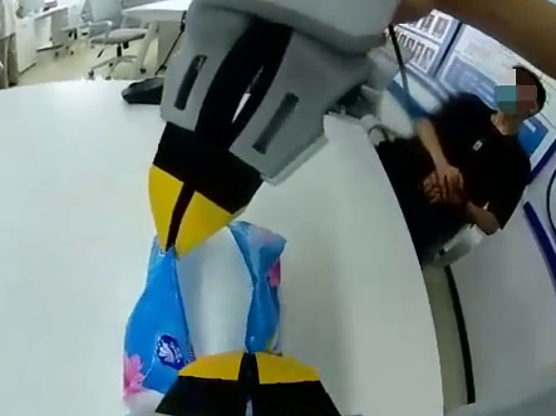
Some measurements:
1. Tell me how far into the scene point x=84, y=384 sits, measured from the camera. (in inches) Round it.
around 5in
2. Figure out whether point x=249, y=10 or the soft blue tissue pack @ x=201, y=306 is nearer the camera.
point x=249, y=10
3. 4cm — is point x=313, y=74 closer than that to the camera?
nope
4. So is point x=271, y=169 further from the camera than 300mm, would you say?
nope
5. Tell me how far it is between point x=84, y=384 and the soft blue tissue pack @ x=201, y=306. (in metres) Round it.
around 0.11m
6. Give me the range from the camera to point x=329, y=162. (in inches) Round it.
around 15in
